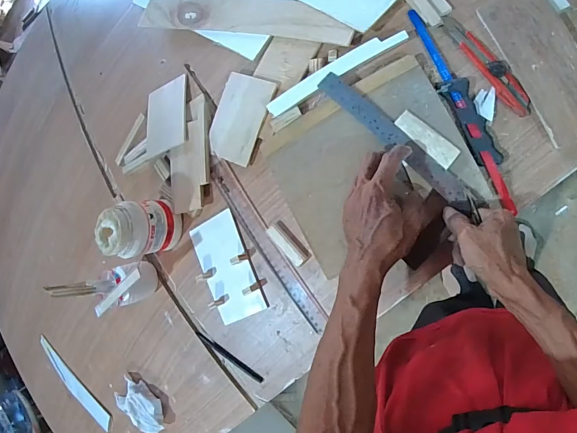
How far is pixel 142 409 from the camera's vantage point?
65.5 centimetres

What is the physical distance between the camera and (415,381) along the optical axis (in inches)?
16.33

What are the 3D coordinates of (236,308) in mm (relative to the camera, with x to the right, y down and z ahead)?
(-82, 134, 595)

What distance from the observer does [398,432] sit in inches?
14.61

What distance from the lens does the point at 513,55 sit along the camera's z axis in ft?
1.345

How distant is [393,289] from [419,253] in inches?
3.11

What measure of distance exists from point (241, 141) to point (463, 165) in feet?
1.018

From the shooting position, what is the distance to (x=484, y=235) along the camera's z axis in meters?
0.366

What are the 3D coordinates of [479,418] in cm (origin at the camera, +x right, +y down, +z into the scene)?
(16.8, 18.6, 30.0)

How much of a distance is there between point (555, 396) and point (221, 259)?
488 millimetres

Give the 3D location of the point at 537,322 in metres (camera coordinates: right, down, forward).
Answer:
(0.236, 0.099, 0.316)

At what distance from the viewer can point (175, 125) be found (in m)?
0.617

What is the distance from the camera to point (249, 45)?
0.568 metres

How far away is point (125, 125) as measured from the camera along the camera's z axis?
2.285 ft

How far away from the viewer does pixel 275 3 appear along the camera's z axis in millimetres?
541
